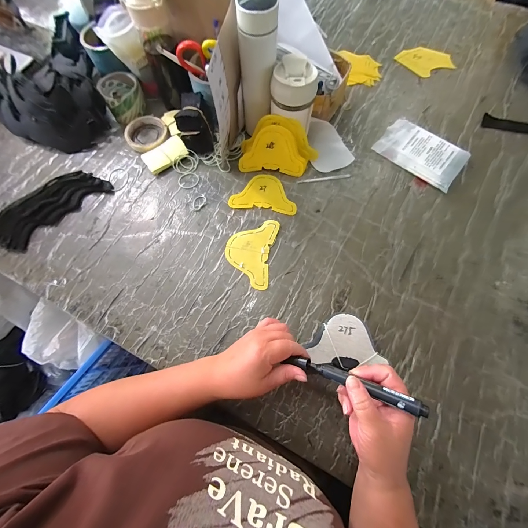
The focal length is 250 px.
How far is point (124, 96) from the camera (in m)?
0.536
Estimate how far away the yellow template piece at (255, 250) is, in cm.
47.5
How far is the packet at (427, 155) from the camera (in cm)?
53.3
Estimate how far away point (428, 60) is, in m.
0.629
